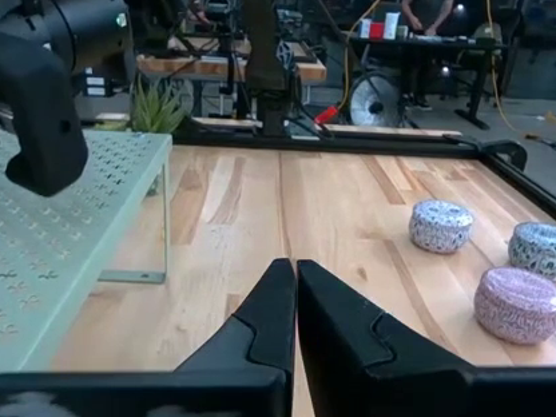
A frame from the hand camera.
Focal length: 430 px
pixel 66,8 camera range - 22.0 cm
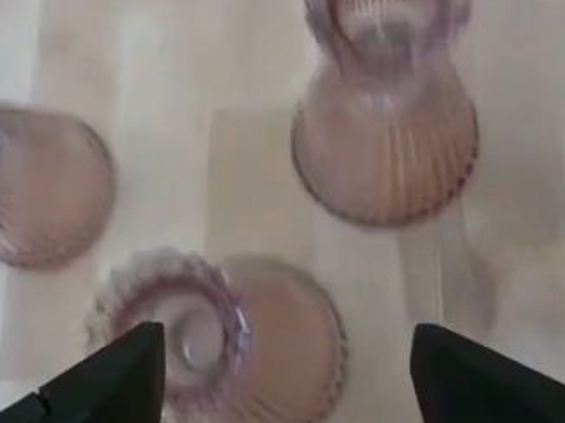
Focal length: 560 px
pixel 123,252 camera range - 22.4 cm
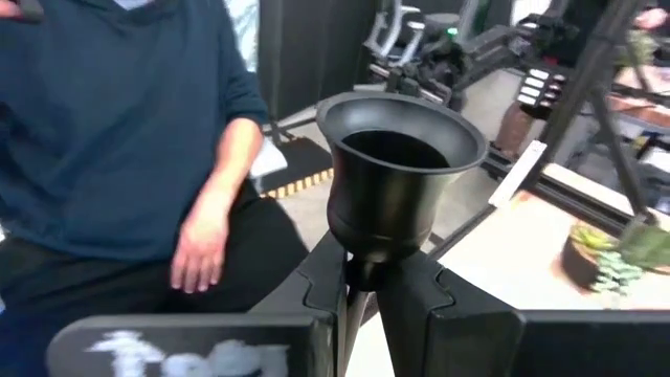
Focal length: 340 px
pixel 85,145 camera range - 49.7 cm
